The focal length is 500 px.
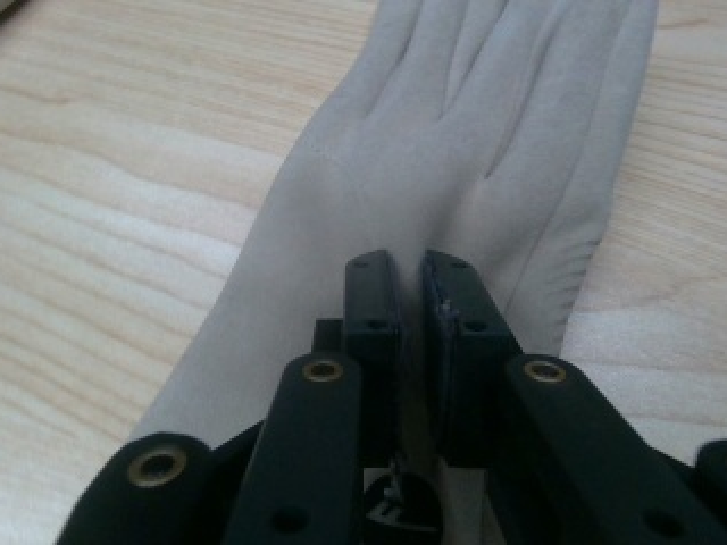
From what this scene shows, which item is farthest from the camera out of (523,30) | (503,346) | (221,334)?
(523,30)

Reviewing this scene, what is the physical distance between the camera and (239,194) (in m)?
0.14

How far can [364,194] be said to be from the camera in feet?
0.37

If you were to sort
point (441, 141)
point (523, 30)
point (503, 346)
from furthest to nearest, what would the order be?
point (523, 30) → point (441, 141) → point (503, 346)

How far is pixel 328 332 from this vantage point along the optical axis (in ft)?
0.28

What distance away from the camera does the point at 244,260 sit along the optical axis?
0.11m

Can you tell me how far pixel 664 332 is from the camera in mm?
115

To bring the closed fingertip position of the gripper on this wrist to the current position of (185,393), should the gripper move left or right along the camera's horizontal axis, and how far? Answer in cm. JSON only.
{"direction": "left", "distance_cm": 4.1}

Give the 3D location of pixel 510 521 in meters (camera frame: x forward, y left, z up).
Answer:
(0.068, -0.020, -0.034)

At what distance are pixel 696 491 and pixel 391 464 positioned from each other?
0.138 ft

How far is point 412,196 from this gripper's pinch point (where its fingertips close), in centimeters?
2.4

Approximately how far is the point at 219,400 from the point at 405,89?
0.10m

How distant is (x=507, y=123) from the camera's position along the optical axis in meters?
0.13

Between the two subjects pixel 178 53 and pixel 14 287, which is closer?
pixel 14 287

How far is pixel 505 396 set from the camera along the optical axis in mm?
71

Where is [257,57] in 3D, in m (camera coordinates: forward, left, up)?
(0.159, 0.034, 0.070)

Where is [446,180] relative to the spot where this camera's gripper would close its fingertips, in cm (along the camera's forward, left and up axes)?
(0.0, -1.2, 2.7)

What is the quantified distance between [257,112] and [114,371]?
8.4 centimetres

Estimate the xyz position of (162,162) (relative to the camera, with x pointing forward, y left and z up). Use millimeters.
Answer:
(141, 58, 32)

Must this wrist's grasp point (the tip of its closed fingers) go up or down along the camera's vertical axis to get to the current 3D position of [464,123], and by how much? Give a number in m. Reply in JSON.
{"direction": "up", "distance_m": 0.044}

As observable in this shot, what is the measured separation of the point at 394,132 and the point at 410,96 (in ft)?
0.05

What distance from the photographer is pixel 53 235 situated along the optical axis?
0.13 metres

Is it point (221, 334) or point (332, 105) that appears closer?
point (221, 334)

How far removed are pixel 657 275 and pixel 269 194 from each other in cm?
9.7

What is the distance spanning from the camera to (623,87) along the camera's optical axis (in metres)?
0.13

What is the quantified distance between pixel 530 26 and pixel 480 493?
0.430 ft
